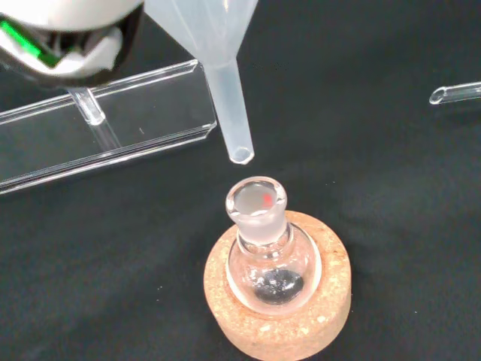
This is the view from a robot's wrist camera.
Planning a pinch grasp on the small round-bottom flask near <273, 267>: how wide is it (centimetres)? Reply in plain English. The true width of the small round-bottom flask near <273, 267> is 4.4 centimetres.
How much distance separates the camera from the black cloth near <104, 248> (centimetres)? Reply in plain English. Measured from the camera, the black cloth near <104, 248> is 31.1 centimetres away.
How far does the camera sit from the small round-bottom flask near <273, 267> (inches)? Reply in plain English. Along the camera's viewing axis, the small round-bottom flask near <273, 267> is 8.7 inches out.
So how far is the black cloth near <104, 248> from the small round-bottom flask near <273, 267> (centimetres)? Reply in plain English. The actual distance between the black cloth near <104, 248> and the small round-bottom flask near <273, 267> is close to 14.1 centimetres.
